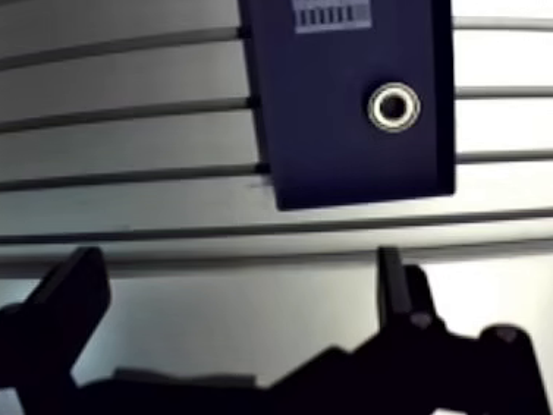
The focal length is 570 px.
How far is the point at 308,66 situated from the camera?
0.368 m

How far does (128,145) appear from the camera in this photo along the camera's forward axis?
16.07 inches

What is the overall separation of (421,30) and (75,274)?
286 millimetres

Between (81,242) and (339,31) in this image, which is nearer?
(339,31)

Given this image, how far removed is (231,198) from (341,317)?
5.23 inches

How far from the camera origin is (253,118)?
0.394 meters

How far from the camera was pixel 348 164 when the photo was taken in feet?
1.304

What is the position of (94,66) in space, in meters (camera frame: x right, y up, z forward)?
(-0.133, 0.100, 0.383)

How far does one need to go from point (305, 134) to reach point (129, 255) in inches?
7.05

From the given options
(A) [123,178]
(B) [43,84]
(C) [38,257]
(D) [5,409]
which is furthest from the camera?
(D) [5,409]

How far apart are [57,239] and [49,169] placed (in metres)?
0.066

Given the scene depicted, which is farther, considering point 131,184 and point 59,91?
point 131,184

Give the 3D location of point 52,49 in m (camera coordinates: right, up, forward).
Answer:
(-0.167, 0.114, 0.378)

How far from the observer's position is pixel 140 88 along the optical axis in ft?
1.274

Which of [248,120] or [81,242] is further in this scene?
[81,242]

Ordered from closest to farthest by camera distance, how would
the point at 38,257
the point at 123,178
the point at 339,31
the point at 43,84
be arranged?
1. the point at 339,31
2. the point at 43,84
3. the point at 123,178
4. the point at 38,257

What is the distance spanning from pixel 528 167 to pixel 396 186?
105 mm

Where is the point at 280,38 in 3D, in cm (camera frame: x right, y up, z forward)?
(0.2, 11.1, 36.0)

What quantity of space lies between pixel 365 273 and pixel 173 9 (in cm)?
24.4

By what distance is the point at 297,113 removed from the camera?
0.383 metres

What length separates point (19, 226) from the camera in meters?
0.445

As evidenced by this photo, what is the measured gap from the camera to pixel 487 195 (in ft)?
1.338

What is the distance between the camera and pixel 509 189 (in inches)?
15.92
